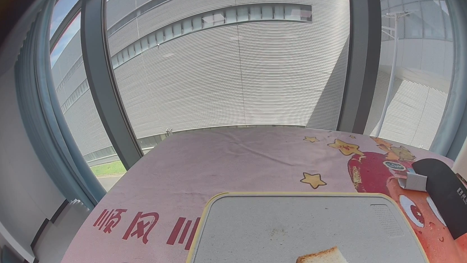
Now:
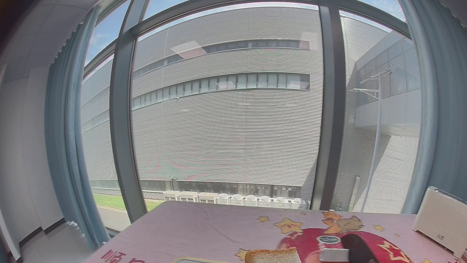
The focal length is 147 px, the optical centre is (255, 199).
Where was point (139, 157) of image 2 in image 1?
[130, 114]
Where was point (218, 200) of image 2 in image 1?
hidden
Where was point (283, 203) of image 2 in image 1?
hidden
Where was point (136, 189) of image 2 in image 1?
[133, 152]
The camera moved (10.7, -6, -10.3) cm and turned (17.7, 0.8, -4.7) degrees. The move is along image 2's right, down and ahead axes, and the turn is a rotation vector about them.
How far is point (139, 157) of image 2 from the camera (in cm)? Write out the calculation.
Match in image 1: (130, 114)
Lens distortion: too large to triangulate
Depth ≈ 96.3 cm
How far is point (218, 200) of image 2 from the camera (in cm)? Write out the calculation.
Match in image 1: hidden, so can't triangulate
Depth ≈ 99.7 cm
